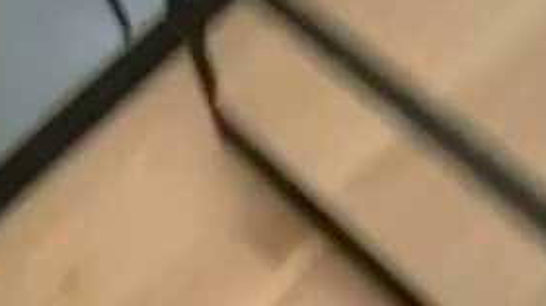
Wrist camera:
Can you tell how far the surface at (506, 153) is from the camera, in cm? 32.2 cm
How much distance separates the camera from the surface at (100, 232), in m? 0.367 m
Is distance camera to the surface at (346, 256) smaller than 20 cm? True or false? false
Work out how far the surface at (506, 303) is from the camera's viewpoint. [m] 0.289 m
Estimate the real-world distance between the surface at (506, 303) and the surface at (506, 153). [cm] 7.5 cm
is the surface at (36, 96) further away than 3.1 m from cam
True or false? false
